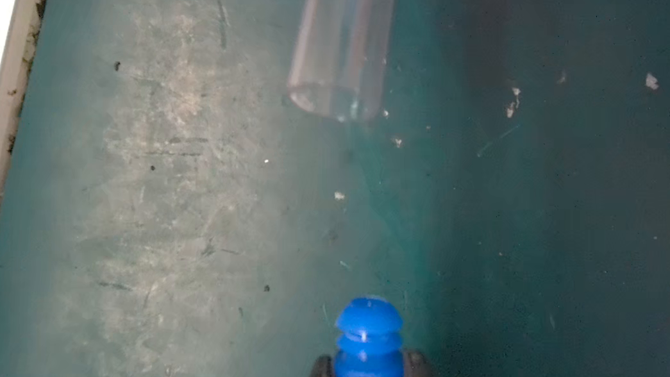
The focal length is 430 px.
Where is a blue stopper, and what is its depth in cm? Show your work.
Pixel: (365, 362)
Edges: (335, 367), (402, 366)
Size in the image = sqrt((402 - 335)^2 + (367 - 366)^2) = 67 px
Actual size: about 1.4 cm
Depth = focal length * actual size / size in the image = 430 * 1.4 / 67 = 9.0 cm
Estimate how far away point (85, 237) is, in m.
0.169
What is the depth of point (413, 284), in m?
0.168
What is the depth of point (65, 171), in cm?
17.3
